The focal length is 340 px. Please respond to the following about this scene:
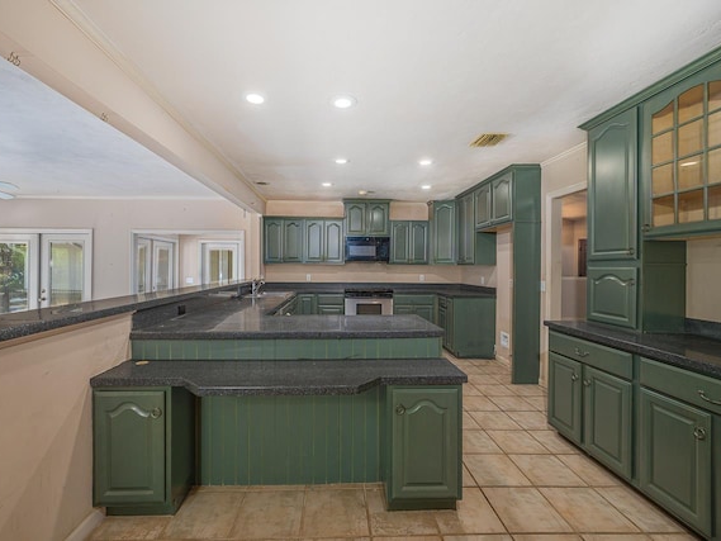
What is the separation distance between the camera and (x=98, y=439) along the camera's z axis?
1606mm

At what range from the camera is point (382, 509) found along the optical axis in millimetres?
1806

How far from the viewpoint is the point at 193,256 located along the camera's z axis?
24.5ft

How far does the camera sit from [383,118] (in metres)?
2.51

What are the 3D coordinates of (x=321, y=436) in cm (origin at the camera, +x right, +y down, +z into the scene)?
(-23, 97, 197)

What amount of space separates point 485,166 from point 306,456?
335cm

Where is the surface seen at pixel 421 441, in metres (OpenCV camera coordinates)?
(0.30, 0.85, 1.71)

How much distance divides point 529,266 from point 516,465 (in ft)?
6.91

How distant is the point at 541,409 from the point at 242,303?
119 inches

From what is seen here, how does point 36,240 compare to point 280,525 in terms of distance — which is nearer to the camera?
point 280,525

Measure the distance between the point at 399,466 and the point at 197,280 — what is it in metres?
7.06

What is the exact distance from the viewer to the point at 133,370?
174 cm

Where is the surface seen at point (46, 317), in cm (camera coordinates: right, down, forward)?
(-137, 20, 141)

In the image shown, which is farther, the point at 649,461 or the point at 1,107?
the point at 1,107

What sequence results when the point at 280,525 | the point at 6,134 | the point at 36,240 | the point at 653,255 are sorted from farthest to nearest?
the point at 36,240 > the point at 6,134 > the point at 653,255 > the point at 280,525

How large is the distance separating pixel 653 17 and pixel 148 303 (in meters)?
2.98

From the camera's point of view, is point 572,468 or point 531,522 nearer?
point 531,522

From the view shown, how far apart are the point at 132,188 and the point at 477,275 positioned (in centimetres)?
537

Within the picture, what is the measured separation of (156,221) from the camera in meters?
5.42

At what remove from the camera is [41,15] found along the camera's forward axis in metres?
1.24

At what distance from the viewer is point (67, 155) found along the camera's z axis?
3.42 meters

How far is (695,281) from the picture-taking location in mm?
2213

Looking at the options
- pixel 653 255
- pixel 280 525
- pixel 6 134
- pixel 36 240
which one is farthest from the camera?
pixel 36 240
